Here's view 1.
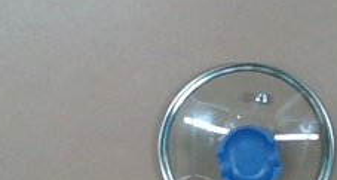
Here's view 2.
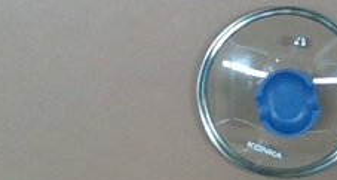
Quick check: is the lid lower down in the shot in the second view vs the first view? no
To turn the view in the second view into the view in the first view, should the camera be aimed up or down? up
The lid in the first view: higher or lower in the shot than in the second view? lower
